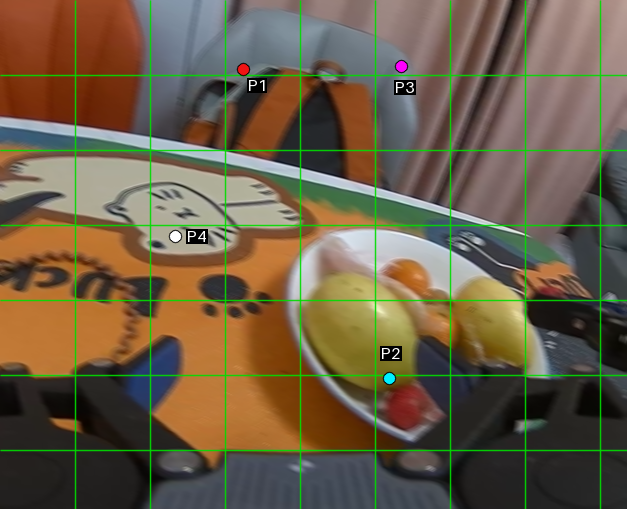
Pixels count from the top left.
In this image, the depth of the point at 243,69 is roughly 764 millimeters.
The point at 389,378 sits 230 millimeters from the camera.
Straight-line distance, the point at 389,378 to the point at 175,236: 212 millimeters.
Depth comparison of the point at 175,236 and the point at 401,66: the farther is the point at 401,66.
